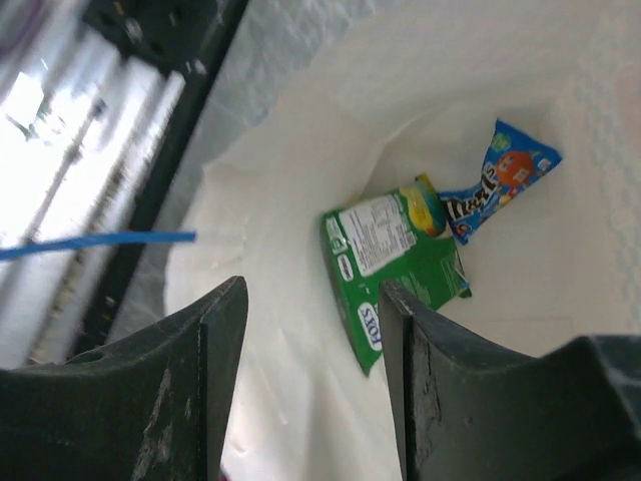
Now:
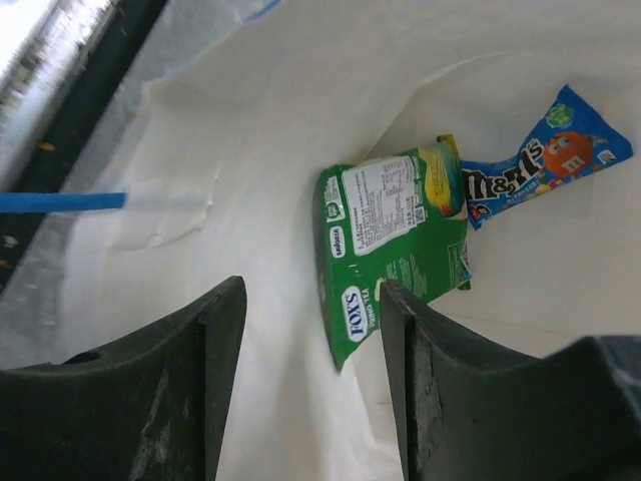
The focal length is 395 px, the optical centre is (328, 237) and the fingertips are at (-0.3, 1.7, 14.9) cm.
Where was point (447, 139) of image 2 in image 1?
[422, 178]
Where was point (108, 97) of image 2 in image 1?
[166, 190]
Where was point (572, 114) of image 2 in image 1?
[509, 138]
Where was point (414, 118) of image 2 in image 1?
[392, 167]
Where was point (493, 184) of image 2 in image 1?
[467, 205]
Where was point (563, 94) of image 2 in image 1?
[498, 126]
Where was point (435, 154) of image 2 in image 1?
[412, 190]
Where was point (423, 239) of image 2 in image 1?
[417, 258]
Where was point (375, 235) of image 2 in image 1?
[375, 259]
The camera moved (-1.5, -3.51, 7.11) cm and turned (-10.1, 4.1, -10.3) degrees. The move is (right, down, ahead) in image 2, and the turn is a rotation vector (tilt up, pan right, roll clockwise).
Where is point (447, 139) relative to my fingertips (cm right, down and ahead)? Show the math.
In image 1: (422, 178)
Lens distortion: small
Without the rotation = (422, 178) rotated by (10.1, -4.1, 10.3) degrees = (411, 122)
Parallax in x = 411 - 447 = -36 px
Pixels from centre = 411 - 328 = 83 px
Depth = (focal length × move right - pixels from centre × move ahead) / parallax = (395 × (-1.5) - 83 × 7.11) / (-36) = (-592.5 - 590.13) / (-36) = -1182.63 / (-36) = 32.9 cm
Right of the camera = (x - centre x) × depth / focal length = (447 - 328) × 32.9 / 395 = 9.9 cm
Down from the camera = (y - centre y) × depth / focal length = (139 - 237) × 32.9 / 395 = -8.2 cm
From the fingertips = (right, down, depth) - fingertips = (9.9, -8.2, 32.9) - (-0.3, 1.7, 14.9) = (10.2, -9.9, 18.0) cm
Would the fingertips close on that exact spot? no
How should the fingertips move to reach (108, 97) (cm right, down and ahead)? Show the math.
In image 1: (166, 190)
Lens distortion: small
Without the rotation = (166, 190) rotated by (10.1, -4.1, 10.3) degrees = (142, 81)
Parallax in x = 142 - 108 = 34 px
Pixels from centre = 142 - 328 = -186 px
Depth = (focal length × move right - pixels from centre × move ahead) / parallax = (395 × (-1.5) - (-186) × 7.11) / 34 = (-592.5 - (-1322.46)) / 34 = 729.96 / 34 = 21.5 cm
Right of the camera = (x - centre x) × depth / focal length = (108 - 328) × 21.5 / 395 = -12.0 cm
Down from the camera = (y - centre y) × depth / focal length = (97 - 237) × 21.5 / 395 = -7.6 cm
From the fingertips = (right, down, depth) - fingertips = (-12.0, -7.6, 21.5) - (-0.3, 1.7, 14.9) = (-11.7, -9.3, 6.6) cm
Would the fingertips close on that exact spot? no
